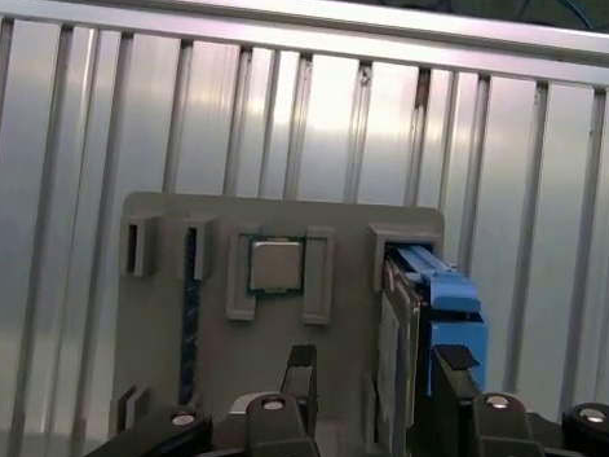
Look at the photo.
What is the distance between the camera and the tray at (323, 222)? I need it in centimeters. I'd say 33.0 cm.
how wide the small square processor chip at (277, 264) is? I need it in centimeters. 3.2 cm or so.
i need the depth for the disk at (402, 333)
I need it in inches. Approximately 8.2 in.
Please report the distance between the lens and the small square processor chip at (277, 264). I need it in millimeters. About 320 mm.
